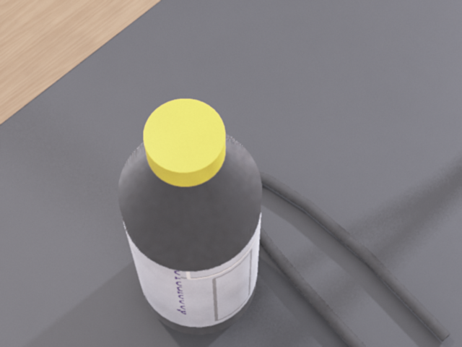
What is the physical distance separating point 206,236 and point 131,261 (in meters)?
0.139

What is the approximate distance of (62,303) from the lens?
52.5cm

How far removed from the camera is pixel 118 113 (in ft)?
1.865

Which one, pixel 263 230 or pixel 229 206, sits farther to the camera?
pixel 263 230

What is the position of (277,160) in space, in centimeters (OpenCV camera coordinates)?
(2.5, -0.7, 55.7)

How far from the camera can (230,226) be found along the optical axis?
40.6cm

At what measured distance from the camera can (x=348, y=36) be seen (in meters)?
0.588

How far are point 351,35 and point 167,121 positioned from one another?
0.240 m

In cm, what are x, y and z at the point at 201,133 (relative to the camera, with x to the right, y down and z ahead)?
(-1.1, -1.5, 37.4)

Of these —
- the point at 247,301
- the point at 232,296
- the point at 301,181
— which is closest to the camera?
the point at 232,296

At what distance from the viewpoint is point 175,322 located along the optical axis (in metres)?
0.503

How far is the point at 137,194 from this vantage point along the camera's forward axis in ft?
1.322

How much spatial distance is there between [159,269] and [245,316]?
4.07 inches

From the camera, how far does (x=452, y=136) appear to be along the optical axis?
0.562m

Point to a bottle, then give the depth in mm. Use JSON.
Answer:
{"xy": [193, 218], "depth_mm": 395}

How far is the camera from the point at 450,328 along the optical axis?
519 mm

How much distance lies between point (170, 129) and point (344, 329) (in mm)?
184

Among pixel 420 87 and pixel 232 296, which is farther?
pixel 420 87
